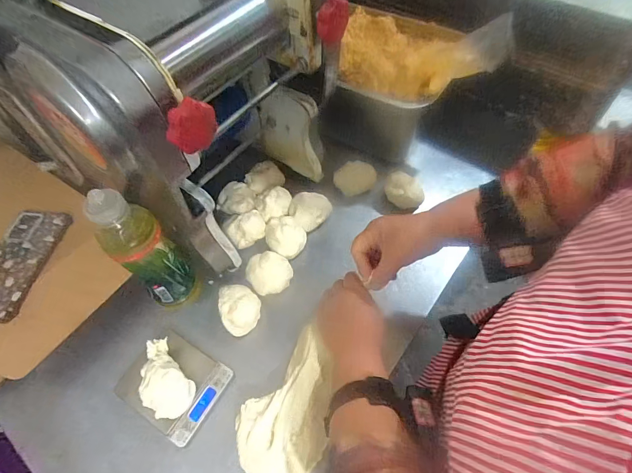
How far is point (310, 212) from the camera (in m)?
0.581
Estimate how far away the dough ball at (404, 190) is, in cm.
60.9
